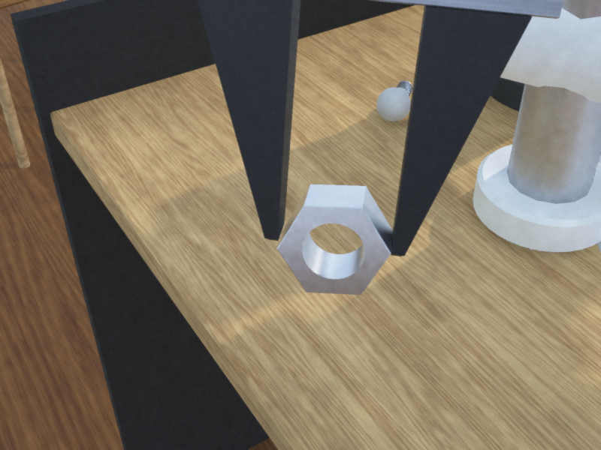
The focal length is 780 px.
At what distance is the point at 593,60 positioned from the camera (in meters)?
0.539

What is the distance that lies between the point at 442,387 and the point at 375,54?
48.7cm

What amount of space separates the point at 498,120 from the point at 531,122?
0.194m

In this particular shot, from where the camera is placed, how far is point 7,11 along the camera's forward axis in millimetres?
2785

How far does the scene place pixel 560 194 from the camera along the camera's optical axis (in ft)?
2.068

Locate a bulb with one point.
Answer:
(395, 102)

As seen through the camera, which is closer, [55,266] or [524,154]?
[524,154]

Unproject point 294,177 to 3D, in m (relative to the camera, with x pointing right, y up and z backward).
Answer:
(-0.005, 0.044, -0.726)

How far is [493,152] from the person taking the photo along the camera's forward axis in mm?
693

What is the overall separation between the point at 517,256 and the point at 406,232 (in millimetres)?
422

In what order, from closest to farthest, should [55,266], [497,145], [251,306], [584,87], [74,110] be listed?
[584,87] < [251,306] < [497,145] < [74,110] < [55,266]

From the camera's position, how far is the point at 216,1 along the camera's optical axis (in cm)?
21.9

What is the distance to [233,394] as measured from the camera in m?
1.270

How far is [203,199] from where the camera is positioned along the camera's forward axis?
27.61 inches

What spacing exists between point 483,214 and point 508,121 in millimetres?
175

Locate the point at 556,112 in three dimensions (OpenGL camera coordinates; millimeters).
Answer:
(193, 85, -587)

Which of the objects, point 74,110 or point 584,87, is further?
point 74,110

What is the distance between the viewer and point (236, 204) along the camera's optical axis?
695 millimetres
